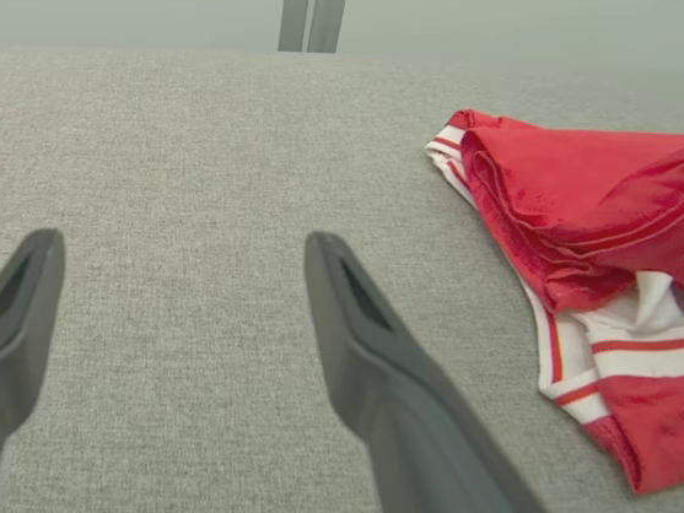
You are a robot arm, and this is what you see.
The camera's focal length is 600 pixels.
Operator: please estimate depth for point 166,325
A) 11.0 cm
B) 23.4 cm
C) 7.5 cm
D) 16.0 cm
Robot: B
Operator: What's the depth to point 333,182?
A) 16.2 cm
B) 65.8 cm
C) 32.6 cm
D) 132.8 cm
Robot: C
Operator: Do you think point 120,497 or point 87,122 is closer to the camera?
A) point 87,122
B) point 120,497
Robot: B
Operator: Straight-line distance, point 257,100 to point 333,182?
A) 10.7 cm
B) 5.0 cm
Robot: A
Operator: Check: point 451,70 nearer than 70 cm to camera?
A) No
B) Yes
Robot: B
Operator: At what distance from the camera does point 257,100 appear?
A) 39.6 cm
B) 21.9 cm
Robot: A
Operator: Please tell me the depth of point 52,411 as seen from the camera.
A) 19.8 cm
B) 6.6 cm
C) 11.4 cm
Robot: A
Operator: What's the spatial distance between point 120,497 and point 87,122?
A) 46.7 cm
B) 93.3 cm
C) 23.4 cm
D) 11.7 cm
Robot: C
